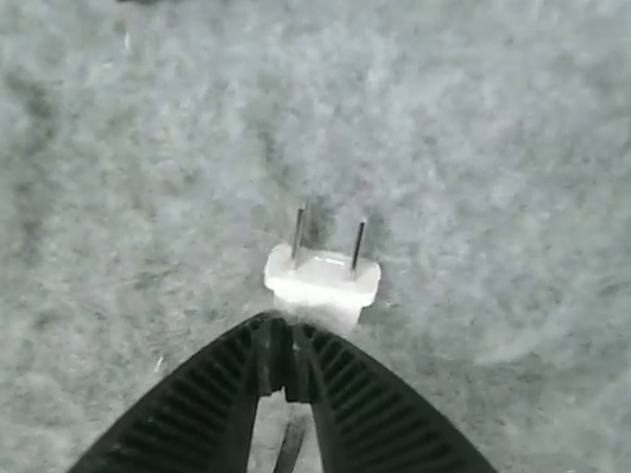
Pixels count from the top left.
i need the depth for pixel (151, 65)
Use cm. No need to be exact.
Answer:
11 centimeters
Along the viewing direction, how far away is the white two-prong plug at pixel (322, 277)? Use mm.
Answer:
120 millimeters
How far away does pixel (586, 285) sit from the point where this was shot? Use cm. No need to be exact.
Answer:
12 centimeters
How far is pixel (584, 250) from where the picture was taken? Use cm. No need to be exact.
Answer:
12 centimeters
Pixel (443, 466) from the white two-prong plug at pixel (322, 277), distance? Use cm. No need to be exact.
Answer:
5 centimeters
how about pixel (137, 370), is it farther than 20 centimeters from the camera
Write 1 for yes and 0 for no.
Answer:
0
